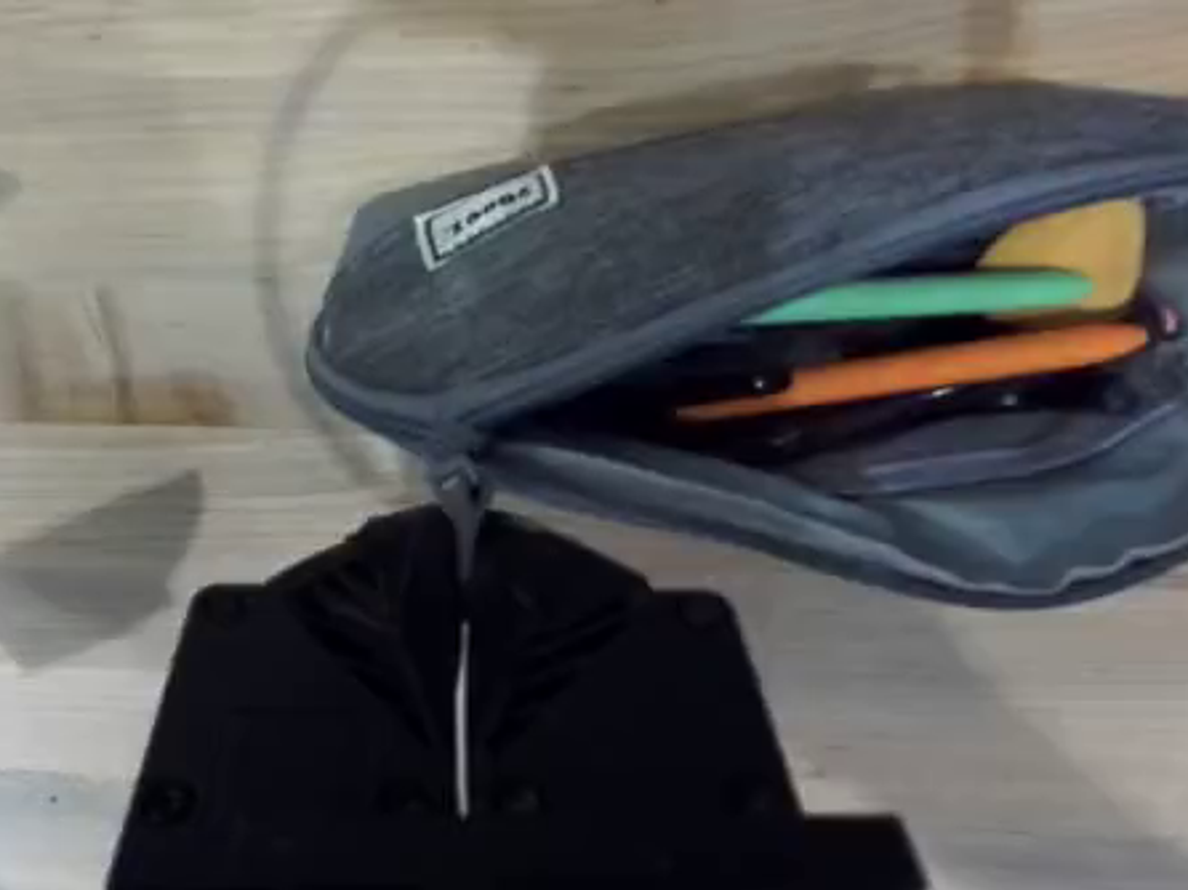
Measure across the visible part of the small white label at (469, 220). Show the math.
Real size ≈ 3.6 cm
Endpoints: (419, 246), (553, 179)
Apparent size = sqrt((553 - 419)^2 + (246 - 179)^2) = 150 px
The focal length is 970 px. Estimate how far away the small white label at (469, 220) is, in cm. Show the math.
Depth = focal length * real size / apparent size = 970 * 3.6 / 150 = 23.3 cm
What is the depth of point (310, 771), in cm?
10.9
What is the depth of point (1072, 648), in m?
0.312
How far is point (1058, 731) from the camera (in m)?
0.322
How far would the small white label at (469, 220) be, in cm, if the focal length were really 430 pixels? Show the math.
Depth = focal length * real size / apparent size = 430 * 3.6 / 150 = 10.3 cm
